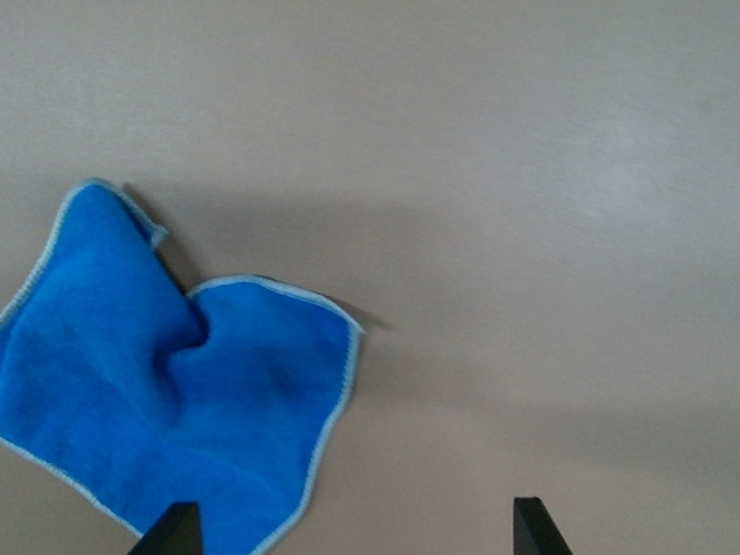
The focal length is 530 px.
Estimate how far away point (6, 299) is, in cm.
32.6
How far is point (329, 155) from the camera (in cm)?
29.0
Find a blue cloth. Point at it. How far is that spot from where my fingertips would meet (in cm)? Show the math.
Where the fingertips would meet: pixel (360, 506), depth ~ 16.4 cm
Blue cloth: pixel (155, 393), depth ~ 28.0 cm
Forward = object depth - fingertip depth = 28.0 - 16.4 = 11.6 cm
Right of the fingertips ~ -11.6 cm
Down from the fingertips ~ -1.7 cm
Total distance = sqrt(forward**2 + right**2 + down**2) = sqrt(11.6**2 + (-11.6)**2 + (-1.7)**2) = 16.5 cm
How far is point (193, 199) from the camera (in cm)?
30.2
